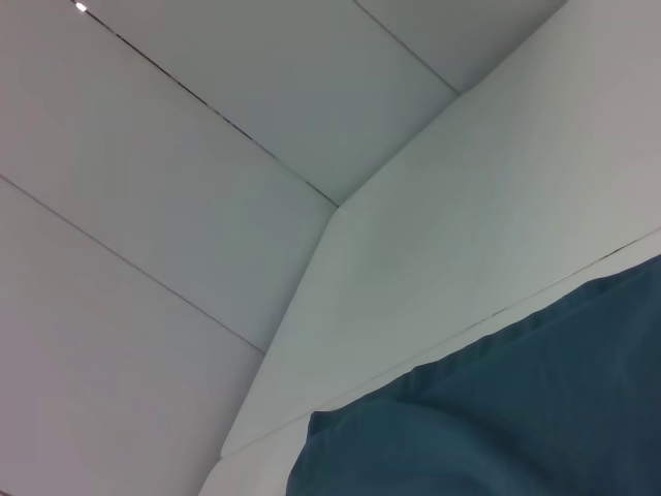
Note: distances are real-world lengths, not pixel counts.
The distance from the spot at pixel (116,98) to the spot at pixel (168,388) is 21.1 inches.
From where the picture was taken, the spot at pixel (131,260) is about 41.7 inches away.
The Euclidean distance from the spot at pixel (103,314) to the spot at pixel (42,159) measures 11.0 inches.
